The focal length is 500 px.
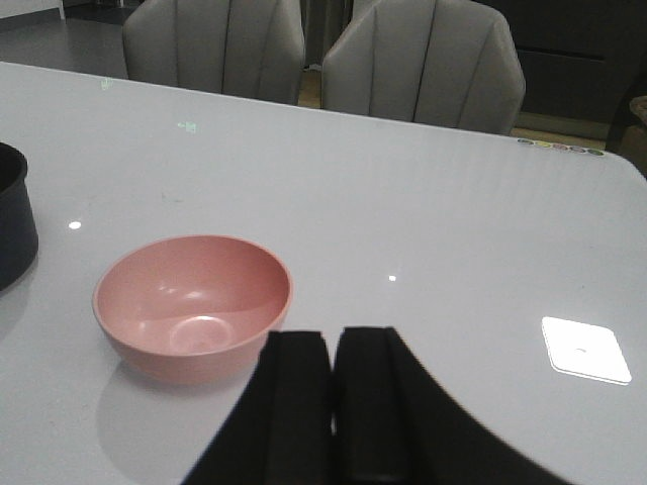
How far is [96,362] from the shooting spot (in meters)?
0.364

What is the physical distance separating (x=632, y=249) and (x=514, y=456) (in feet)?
1.930

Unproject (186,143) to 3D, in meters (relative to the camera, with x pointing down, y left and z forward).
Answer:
(-0.125, 0.191, 0.714)

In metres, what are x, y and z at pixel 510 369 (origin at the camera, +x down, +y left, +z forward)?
(0.108, -0.149, 0.392)

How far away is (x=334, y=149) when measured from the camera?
0.743 m

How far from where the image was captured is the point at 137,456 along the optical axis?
30.5 centimetres

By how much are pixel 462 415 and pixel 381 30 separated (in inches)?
47.78

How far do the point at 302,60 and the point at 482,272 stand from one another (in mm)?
838

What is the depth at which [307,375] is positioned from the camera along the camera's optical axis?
9.9cm

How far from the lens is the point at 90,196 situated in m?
0.561

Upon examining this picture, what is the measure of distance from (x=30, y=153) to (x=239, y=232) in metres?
0.325

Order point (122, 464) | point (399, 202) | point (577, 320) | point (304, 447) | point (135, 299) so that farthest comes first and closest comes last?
point (399, 202), point (577, 320), point (135, 299), point (122, 464), point (304, 447)

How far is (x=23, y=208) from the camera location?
41.4 cm

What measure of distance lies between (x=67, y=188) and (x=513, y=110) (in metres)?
0.900

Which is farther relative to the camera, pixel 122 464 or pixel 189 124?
pixel 189 124

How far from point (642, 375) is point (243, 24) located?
3.810ft

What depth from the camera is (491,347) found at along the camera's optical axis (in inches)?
16.20

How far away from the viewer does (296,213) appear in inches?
22.51

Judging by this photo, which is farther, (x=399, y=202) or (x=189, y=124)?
(x=189, y=124)

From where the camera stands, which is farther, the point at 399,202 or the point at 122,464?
the point at 399,202

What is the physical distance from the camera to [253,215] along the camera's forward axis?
0.559 metres

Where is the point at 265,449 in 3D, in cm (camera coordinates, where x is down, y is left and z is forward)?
(3.5, 0.9, 7.9)

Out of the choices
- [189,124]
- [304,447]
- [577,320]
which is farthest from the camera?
[189,124]
